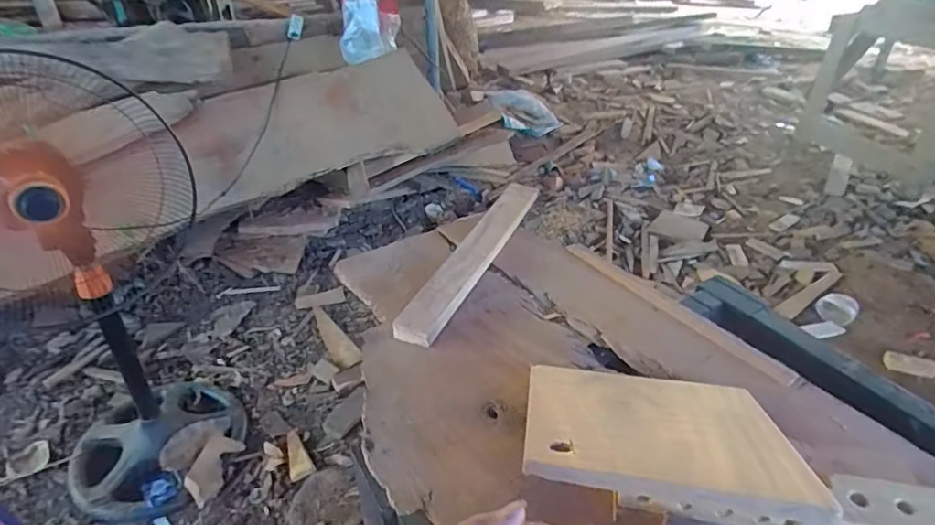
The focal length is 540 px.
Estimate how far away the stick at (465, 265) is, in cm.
73.4
